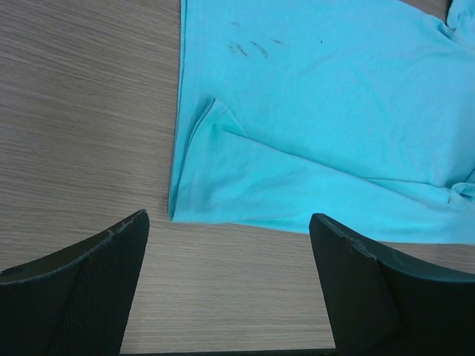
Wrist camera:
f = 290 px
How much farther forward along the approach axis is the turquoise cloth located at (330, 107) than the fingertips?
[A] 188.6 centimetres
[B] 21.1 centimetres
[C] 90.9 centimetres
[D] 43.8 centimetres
B
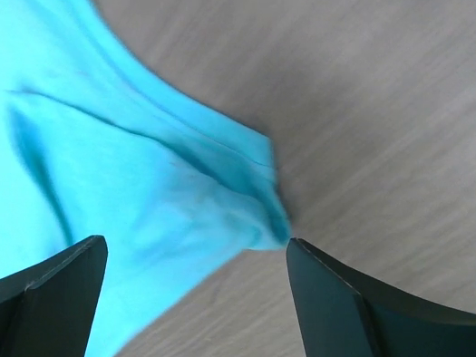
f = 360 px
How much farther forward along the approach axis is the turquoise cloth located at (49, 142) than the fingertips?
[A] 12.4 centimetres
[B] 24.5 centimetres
A
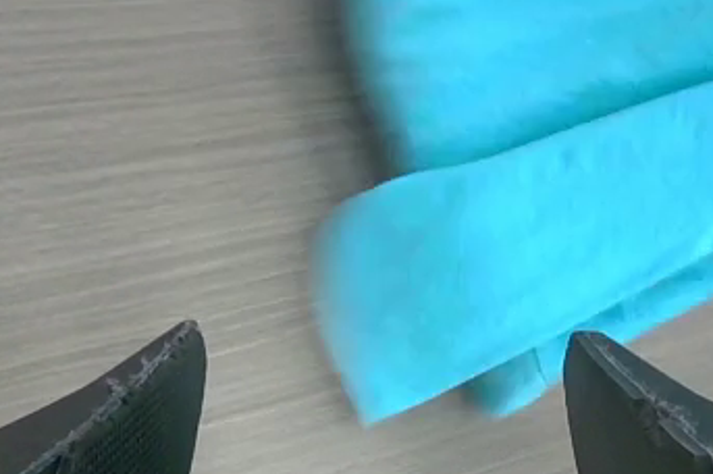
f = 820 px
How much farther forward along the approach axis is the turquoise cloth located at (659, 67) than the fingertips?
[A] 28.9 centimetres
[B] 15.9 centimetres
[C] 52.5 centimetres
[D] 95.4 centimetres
A
